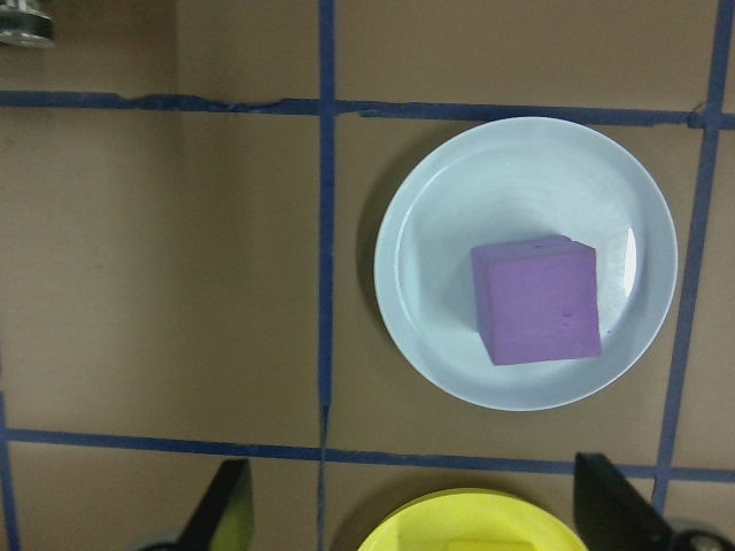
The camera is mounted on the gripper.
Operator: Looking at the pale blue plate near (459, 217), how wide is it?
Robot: approx. 21.6 cm
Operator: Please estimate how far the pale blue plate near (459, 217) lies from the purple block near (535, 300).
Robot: approx. 8.5 cm
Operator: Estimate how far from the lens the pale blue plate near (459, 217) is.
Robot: approx. 38.2 cm
